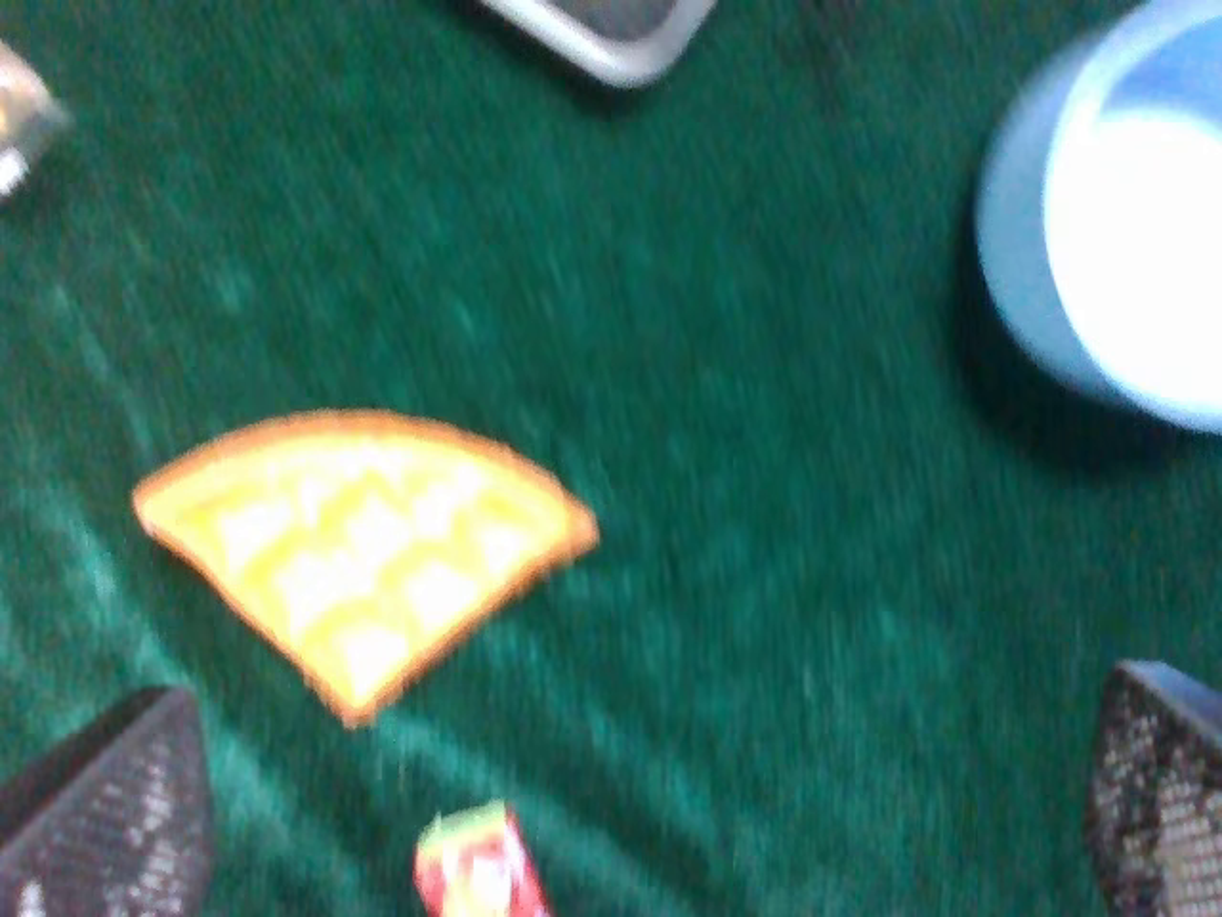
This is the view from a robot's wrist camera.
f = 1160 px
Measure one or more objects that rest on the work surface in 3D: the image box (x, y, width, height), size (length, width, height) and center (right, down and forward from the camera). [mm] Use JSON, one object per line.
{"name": "waffle slice", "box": [134, 411, 464, 317], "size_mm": [89, 84, 21], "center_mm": [-63, 17, 309]}

